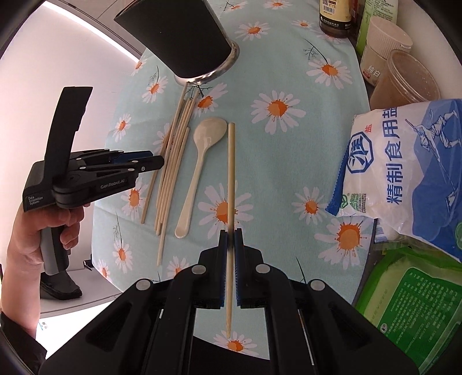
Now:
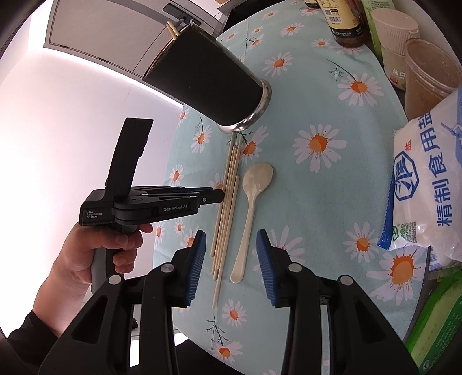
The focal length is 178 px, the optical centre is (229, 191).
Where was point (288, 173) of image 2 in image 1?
[242, 130]
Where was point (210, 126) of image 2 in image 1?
[167, 77]
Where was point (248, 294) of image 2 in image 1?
[193, 250]
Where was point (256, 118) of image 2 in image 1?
[217, 76]
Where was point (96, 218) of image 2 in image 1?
moved
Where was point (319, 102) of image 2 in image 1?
[286, 72]
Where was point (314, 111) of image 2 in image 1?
[279, 79]
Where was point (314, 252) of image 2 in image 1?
[262, 209]
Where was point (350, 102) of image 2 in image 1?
[317, 80]
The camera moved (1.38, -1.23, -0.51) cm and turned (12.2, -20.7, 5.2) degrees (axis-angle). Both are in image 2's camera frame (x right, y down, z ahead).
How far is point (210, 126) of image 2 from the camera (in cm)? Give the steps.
Same point in image 1: (167, 77)
Lens distortion: too large to triangulate
Depth: about 32.9 cm
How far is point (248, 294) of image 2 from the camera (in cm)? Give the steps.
Same point in image 1: (193, 250)
Lens distortion: too large to triangulate
Depth: about 19.0 cm
